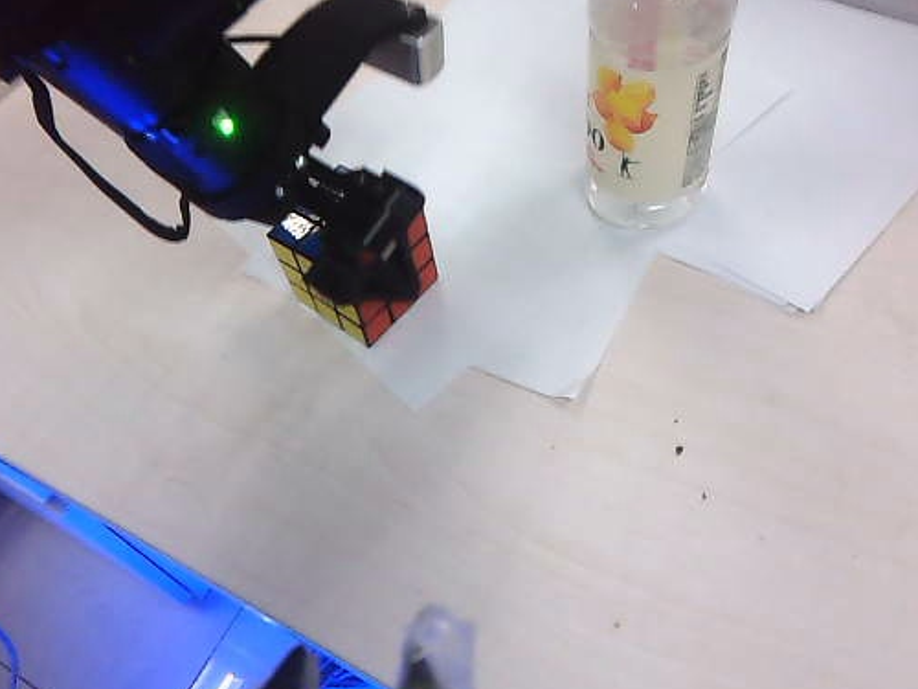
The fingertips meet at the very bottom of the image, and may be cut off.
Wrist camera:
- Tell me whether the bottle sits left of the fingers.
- Nope.
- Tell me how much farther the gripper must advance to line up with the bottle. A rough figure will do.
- 31 cm.
